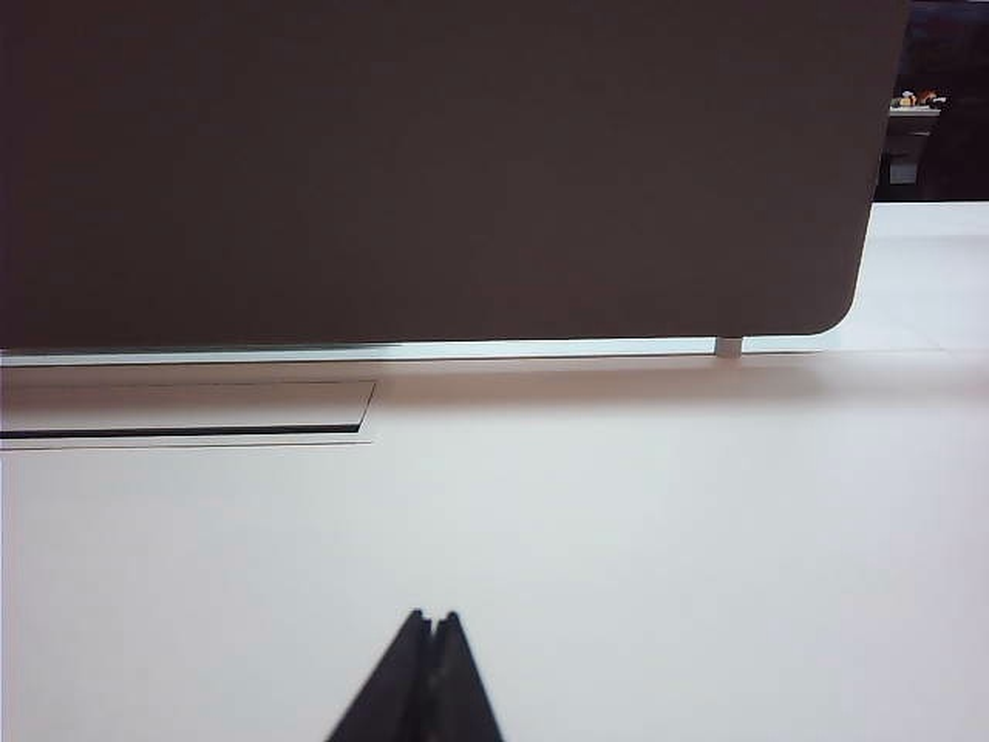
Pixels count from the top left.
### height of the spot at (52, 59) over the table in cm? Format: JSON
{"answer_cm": 25.5}

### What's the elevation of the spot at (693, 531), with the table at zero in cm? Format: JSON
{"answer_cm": 0.0}

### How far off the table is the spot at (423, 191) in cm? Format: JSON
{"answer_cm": 15.7}

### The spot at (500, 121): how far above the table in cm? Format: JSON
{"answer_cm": 20.8}

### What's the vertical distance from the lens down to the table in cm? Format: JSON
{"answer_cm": 24.5}

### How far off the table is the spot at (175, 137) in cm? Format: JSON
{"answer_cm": 19.9}

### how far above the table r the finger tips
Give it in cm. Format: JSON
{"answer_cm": 17.3}

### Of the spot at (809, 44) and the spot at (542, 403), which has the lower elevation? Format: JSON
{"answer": "spot at (542, 403)"}

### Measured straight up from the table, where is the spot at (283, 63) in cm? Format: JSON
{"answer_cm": 25.0}

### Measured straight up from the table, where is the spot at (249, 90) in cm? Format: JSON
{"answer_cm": 23.2}

